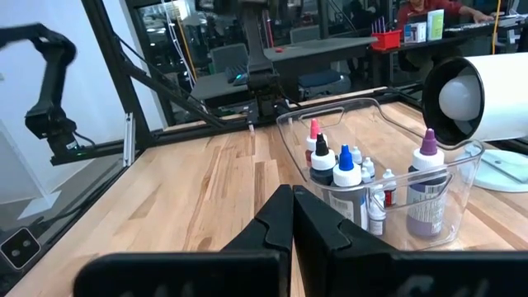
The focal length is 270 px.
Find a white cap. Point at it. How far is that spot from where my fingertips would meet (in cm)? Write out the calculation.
Where the fingertips would meet: pixel (294, 195), depth ≈ 10.9 cm
White cap: pixel (347, 178), depth ≈ 26.4 cm
Ahead = object depth − fingertip depth = 26.4 − 10.9 = 15.5 cm
Right of the fingertips ≈ 6.8 cm
Down from the fingertips ≈ 1.0 cm
Total distance = √(ahead² + right² + down²) = √(15.5² + 6.8² + 1.0²) = 17.0 cm
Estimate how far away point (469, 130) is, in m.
0.330
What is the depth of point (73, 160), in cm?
76.9
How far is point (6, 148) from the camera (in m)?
2.297
